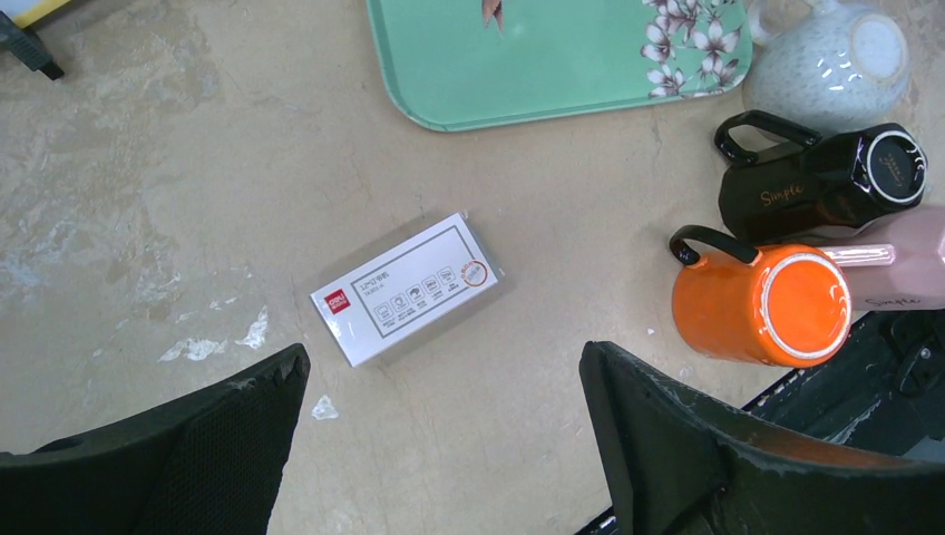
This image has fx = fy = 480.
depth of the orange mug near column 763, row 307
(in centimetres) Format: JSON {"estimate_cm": 30.5}
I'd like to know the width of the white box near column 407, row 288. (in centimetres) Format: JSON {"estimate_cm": 5.4}
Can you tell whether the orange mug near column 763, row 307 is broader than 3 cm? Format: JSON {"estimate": true}
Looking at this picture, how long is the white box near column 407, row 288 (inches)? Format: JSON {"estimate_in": 4.3}
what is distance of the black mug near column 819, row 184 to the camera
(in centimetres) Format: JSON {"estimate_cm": 31.4}
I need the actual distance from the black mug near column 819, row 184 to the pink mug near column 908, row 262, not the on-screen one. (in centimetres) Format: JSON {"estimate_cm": 8.4}
